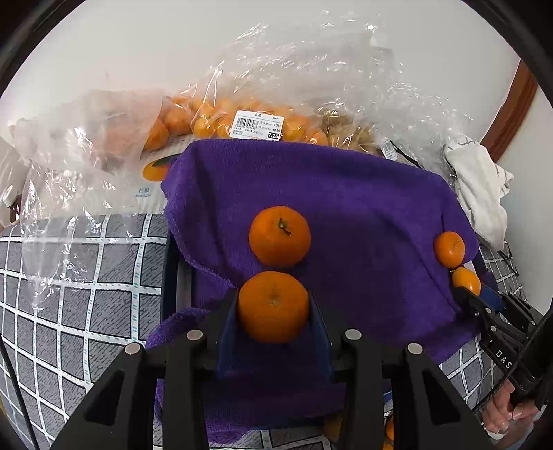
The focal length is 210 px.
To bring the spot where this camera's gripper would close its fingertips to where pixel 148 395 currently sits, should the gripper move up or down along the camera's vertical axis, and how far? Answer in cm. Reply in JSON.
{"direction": "down", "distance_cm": 2.1}

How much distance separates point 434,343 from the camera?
5.31 inches

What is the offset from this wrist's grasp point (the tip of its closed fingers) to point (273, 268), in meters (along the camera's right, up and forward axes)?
(0.001, 0.014, 0.020)

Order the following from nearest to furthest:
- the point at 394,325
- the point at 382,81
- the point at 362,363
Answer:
1. the point at 362,363
2. the point at 394,325
3. the point at 382,81

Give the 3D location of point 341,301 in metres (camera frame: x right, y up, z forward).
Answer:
(0.051, -0.045, 0.148)

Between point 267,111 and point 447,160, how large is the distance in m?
0.363

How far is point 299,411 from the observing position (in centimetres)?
10.0

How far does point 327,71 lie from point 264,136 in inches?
5.62

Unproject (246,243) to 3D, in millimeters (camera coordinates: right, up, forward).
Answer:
(-20, -2, 159)

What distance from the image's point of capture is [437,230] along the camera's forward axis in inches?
8.23

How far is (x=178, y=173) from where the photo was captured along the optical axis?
14.6 centimetres

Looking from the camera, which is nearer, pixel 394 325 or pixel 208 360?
pixel 208 360

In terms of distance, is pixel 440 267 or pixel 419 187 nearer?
pixel 440 267

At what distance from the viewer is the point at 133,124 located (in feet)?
0.531

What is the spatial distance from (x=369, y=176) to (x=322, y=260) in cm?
11.9

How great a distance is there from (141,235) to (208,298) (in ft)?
0.262

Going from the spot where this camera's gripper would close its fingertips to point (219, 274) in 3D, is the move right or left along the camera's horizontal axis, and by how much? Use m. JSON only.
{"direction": "left", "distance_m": 0.034}

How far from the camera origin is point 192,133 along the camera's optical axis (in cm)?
22.7

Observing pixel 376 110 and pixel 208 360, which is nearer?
pixel 208 360

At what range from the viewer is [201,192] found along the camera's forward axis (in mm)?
157

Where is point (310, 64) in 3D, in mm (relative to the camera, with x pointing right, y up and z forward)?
(51, 233, 209)

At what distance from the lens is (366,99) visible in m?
0.232

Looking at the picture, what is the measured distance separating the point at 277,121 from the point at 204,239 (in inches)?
6.28

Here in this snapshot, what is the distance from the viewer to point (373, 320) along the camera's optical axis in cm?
14.3

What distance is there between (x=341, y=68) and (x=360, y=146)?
0.127 meters

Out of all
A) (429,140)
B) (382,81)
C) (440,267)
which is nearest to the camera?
(440,267)

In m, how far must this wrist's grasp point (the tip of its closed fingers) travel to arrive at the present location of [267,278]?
0.025
